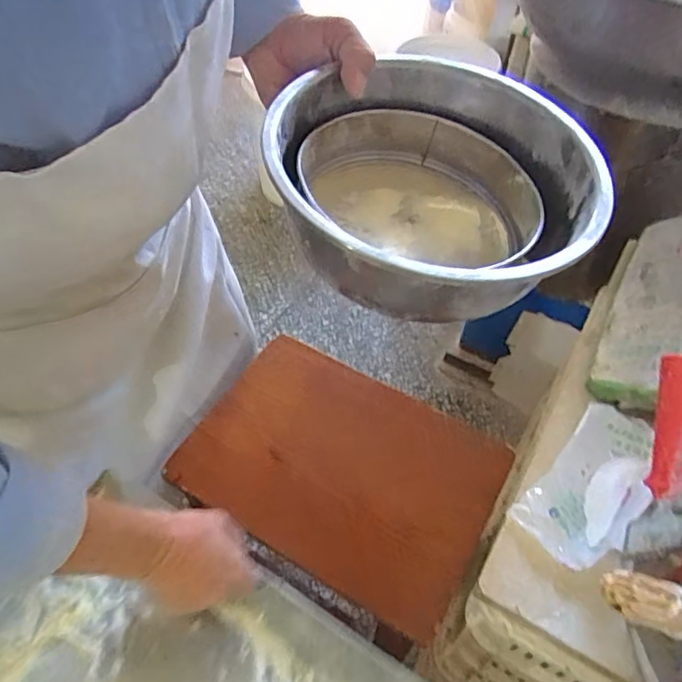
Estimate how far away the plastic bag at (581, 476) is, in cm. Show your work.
Edges: (648, 425), (549, 555)
Physical size ≈ 15.5 cm
Size in the image = √((648 - 549)² + (555 - 425)²) = 163 px
Focal length ≈ 560 px
Depth = focal length · physical size / size in the image = 560 · 15.5 / 163 = 53.3 cm
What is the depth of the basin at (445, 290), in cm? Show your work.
Edges: (271, 184), (613, 184)
Physical size ≈ 23.9 cm
Size in the image = 613 - 271 = 342 px
Depth = focal length · physical size / size in the image = 560 · 23.9 / 342 = 39.1 cm
